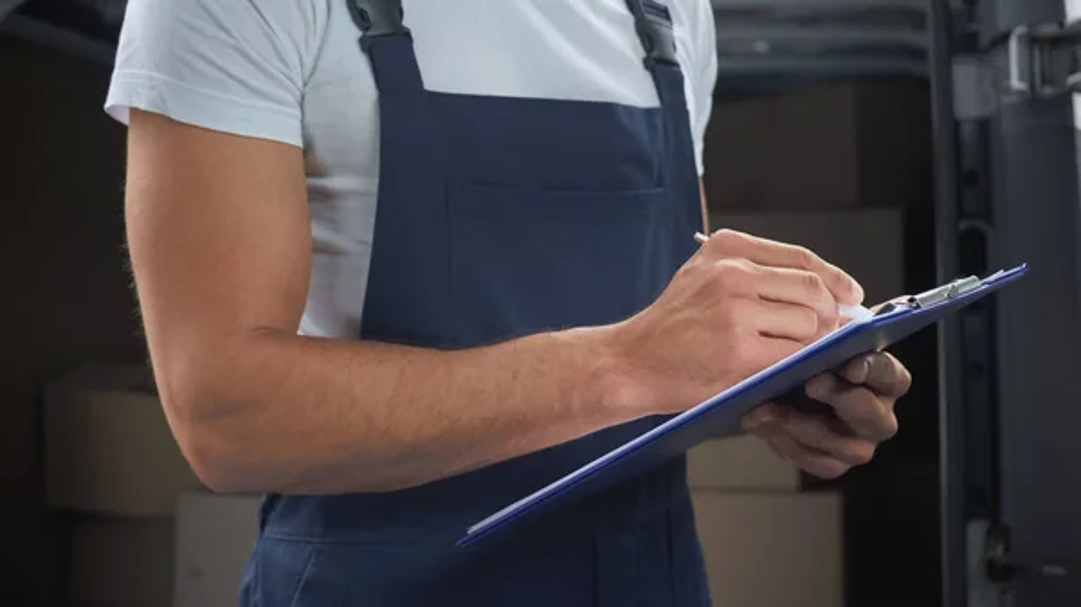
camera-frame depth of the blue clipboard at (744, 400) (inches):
41
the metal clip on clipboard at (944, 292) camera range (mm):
1066
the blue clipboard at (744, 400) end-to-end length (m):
0.32
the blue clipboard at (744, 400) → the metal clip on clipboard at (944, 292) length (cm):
13
